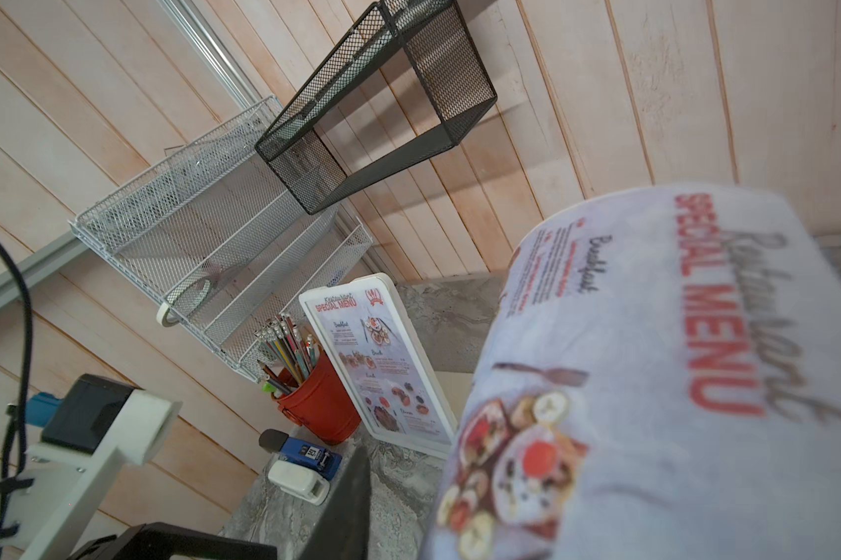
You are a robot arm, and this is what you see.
[request] In order to align with the red pencil pot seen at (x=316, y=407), should the arm translate left or right?
[reply] left
[request] Would moving the gripper 5.3 inches in its pointing direction leave it still before the red pencil pot? Reply YES or NO.
[reply] YES
